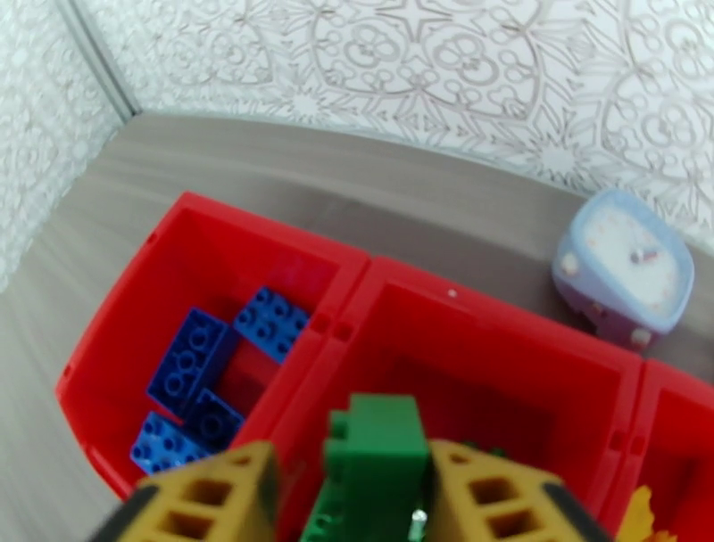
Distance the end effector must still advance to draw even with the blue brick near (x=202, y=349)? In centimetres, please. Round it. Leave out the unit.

10

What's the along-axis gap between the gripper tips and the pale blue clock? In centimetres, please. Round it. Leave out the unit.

10

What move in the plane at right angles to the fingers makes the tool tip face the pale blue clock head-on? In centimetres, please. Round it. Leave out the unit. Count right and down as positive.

[+15, -1]

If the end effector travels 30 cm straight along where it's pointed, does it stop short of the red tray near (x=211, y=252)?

nope

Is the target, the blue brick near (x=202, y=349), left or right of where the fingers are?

left

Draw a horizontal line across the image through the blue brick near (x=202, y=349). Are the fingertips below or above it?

below

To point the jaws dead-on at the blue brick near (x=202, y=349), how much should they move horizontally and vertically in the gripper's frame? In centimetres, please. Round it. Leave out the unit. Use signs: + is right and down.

[-9, +5]

